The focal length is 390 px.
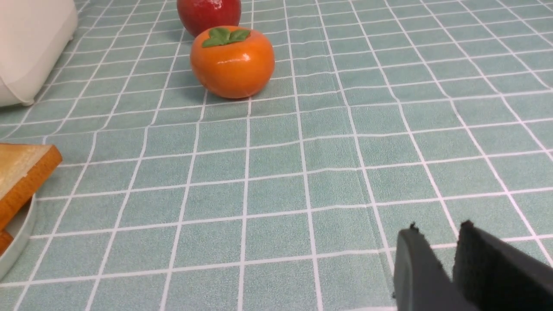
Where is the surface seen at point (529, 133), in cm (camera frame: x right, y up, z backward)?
(20.0, 2.4, -32.2)

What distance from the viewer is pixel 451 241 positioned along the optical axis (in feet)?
0.831

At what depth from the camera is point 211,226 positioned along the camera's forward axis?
28.1 cm

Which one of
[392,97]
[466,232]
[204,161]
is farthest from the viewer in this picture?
[392,97]

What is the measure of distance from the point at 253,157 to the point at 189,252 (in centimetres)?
10.0

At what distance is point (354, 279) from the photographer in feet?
0.787

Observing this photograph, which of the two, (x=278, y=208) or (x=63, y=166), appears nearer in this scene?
(x=278, y=208)

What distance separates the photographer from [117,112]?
403 mm

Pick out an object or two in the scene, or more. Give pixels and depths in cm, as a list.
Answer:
- toast (19, 173): 28.5 cm

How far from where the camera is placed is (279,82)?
1.377 feet

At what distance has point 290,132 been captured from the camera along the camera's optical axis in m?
0.353

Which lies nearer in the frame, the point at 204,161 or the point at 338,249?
the point at 338,249

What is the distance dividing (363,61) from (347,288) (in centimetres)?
27.7

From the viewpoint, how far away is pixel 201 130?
14.46 inches

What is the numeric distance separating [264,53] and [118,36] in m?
0.290

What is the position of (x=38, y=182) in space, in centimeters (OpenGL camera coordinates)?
(-18.4, -1.5, -29.5)

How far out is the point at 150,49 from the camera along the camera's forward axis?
509mm

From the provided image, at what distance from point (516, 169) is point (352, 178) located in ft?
0.397
